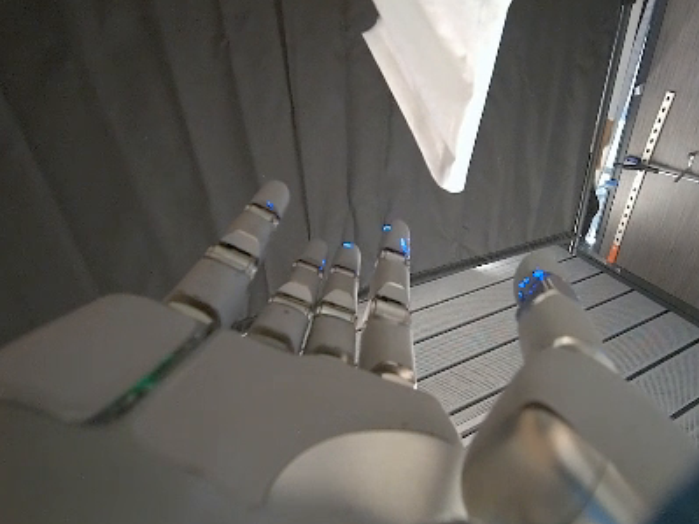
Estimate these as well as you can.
farthest of the spot at pixel (507,279) and the spot at pixel (67,246) = The spot at pixel (507,279)
farthest of the spot at pixel (638,205) and the spot at pixel (32,288) = The spot at pixel (638,205)
farthest of the spot at pixel (421,163) and the spot at pixel (27,209) = The spot at pixel (421,163)
the spot at pixel (638,205) → the spot at pixel (27,209) length = 233.6cm
the spot at pixel (421,163) ↔ the spot at pixel (489,342) distance = 120.3cm
3D dist the spot at pixel (507,279) to the spot at pixel (32,288) = 198.7cm
the spot at pixel (489,342) range from camera = 176.5cm
